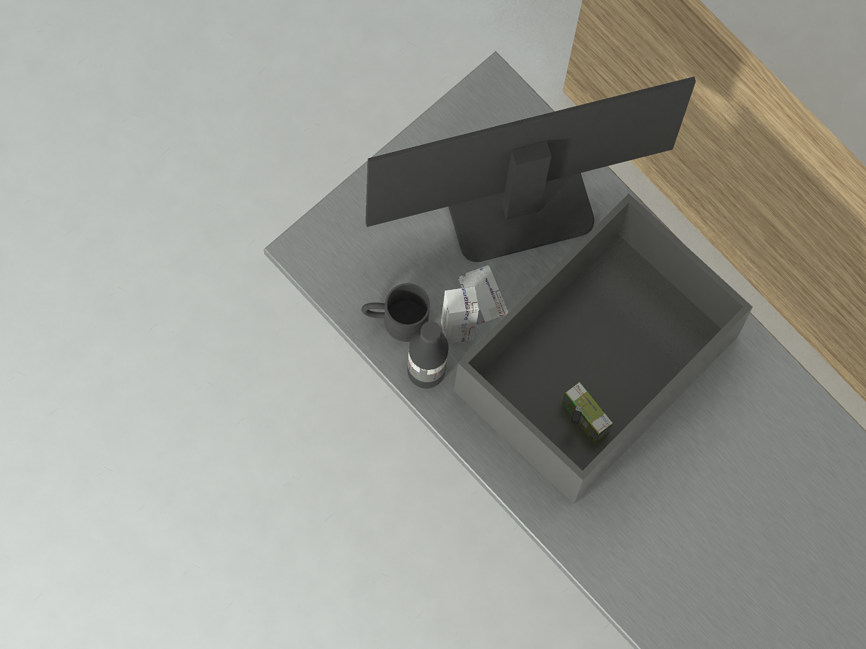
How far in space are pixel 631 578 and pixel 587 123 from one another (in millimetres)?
711

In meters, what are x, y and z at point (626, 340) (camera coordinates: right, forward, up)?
(0.306, 4.624, -0.025)

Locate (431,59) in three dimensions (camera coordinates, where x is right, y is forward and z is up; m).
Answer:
(-0.003, 5.399, 0.489)

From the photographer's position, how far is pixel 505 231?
465.9 centimetres

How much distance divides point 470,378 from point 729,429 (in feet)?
1.449

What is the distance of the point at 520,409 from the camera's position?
15.052ft

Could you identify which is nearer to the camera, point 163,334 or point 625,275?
point 625,275

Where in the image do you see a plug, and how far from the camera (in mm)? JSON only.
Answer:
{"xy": [576, 415], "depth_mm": 4498}

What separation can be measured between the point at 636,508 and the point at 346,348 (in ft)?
2.856

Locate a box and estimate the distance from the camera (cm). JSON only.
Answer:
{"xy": [460, 314], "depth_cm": 446.0}

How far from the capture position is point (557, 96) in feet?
17.674

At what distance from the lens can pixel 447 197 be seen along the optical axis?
455.3 centimetres

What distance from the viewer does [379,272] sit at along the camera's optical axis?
4644 mm

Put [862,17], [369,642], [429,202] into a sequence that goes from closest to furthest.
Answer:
[429,202], [369,642], [862,17]

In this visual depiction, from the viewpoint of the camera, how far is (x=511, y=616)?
201.67 inches

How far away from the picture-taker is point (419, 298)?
4.591 m

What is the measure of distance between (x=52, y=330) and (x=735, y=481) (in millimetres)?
1352

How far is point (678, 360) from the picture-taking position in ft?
15.150

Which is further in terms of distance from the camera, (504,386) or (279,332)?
(279,332)
